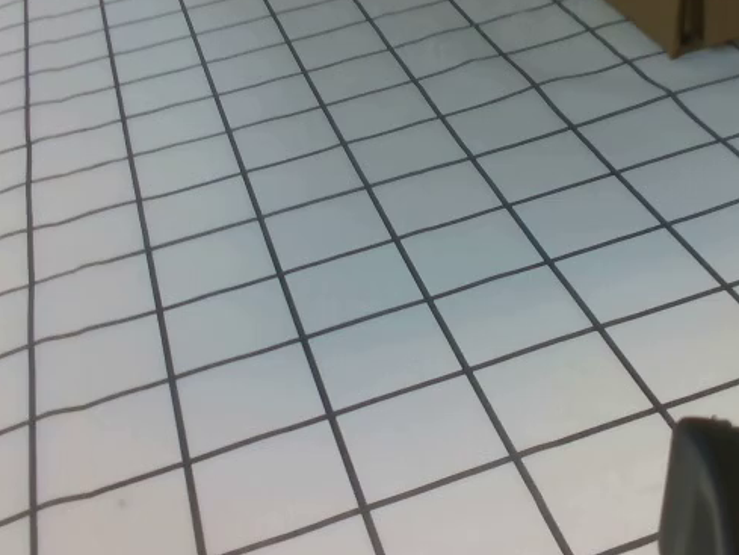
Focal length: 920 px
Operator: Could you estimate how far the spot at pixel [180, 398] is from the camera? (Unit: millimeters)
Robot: It's about 325 mm away.
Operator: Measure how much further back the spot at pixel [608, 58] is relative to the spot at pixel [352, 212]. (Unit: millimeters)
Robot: By about 61 mm.
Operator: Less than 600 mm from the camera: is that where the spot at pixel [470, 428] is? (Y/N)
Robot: Y
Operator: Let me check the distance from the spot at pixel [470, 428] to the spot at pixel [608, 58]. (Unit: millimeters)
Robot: Roughly 241 mm.
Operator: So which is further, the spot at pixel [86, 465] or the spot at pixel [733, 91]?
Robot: the spot at pixel [733, 91]
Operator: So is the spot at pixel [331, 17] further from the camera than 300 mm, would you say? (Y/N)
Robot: Y
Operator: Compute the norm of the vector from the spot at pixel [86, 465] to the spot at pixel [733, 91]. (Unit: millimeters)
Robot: About 313 mm, straight-line.
